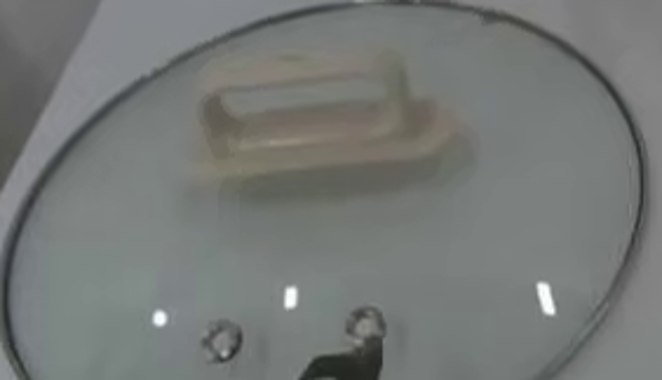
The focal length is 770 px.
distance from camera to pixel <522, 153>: 34.2 cm
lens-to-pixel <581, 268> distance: 29.3 cm
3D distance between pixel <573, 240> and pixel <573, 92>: 9.1 cm
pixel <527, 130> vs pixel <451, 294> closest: pixel <451, 294>
